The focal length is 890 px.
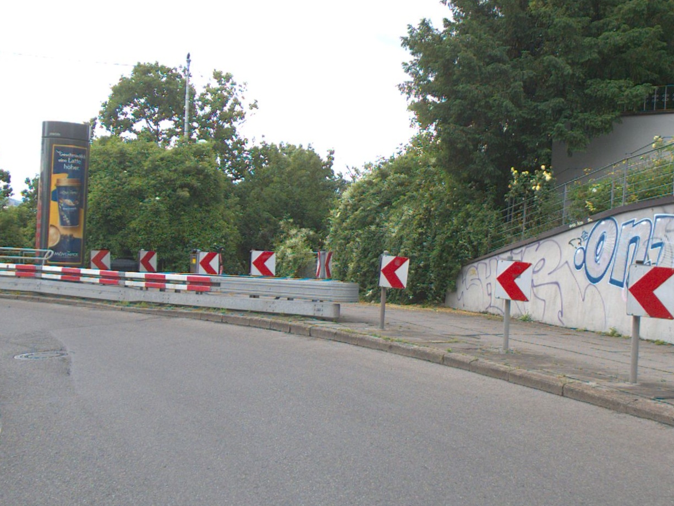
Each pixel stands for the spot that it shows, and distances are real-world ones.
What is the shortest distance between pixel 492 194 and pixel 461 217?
284cm

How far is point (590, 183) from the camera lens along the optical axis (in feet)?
54.6

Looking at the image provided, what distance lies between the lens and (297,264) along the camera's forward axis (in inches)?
1245

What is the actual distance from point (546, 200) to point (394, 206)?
541 centimetres

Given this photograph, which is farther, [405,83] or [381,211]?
[381,211]

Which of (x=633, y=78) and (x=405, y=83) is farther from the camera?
(x=405, y=83)

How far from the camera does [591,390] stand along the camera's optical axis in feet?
29.2

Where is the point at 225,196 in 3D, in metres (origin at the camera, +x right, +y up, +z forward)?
(-4.44, 2.13, 35.68)

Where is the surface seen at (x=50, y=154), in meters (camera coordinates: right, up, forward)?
(-8.67, 2.82, 27.29)

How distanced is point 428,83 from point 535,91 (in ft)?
8.13

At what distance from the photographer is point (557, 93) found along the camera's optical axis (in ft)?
64.1

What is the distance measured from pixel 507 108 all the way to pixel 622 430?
1153 centimetres

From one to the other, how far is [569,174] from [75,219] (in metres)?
15.2

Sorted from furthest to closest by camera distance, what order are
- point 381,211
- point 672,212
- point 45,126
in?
point 45,126 → point 381,211 → point 672,212

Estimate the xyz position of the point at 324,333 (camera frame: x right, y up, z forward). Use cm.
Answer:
(-21, -128, 1488)

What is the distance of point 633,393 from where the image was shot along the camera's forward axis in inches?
340

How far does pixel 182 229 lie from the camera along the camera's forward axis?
3345cm

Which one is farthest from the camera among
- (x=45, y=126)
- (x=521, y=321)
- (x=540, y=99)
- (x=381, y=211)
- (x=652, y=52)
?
(x=45, y=126)

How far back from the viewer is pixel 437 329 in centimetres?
1495

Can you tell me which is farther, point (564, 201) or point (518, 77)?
point (564, 201)

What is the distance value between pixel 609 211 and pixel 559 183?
198 inches

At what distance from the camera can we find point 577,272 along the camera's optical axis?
16189mm

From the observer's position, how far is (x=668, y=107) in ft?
72.1
